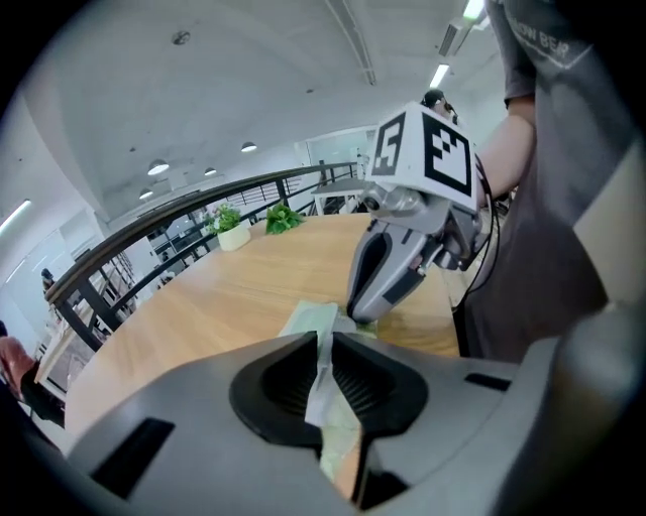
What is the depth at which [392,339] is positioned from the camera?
178 mm

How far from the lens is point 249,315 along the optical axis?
0.26 m

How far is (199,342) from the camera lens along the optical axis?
0.690 feet

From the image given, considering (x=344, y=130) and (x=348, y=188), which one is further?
(x=344, y=130)

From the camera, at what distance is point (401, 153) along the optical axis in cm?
9.2

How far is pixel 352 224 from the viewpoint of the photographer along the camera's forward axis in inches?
21.34

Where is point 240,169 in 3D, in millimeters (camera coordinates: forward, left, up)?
(5083, 3203, 3471)

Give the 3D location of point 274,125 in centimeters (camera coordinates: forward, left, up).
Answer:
(382.4, 153.6, 422.9)

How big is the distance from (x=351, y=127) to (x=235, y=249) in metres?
6.00

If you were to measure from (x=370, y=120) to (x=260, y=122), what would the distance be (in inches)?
140.61

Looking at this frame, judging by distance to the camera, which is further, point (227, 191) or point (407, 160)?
point (227, 191)

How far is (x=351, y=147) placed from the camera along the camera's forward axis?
15.294ft

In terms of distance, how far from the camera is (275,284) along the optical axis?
0.32 metres

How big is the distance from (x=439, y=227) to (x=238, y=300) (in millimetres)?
348

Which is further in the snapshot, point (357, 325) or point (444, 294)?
point (444, 294)

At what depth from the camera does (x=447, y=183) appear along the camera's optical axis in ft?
0.26

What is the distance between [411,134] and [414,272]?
10.5 cm
